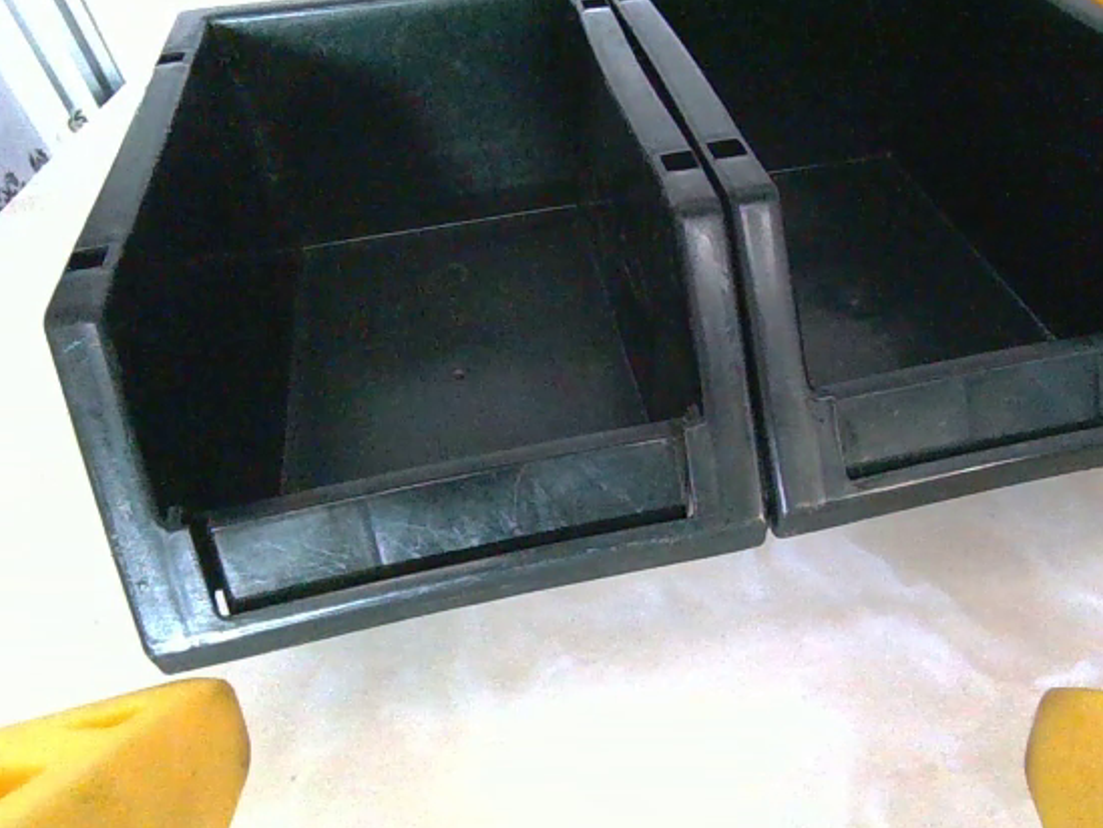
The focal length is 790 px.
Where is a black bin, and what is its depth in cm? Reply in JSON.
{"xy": [392, 320], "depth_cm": 24.9}
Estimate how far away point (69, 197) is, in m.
0.315
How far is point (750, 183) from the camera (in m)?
0.149
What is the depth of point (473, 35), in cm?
23.7
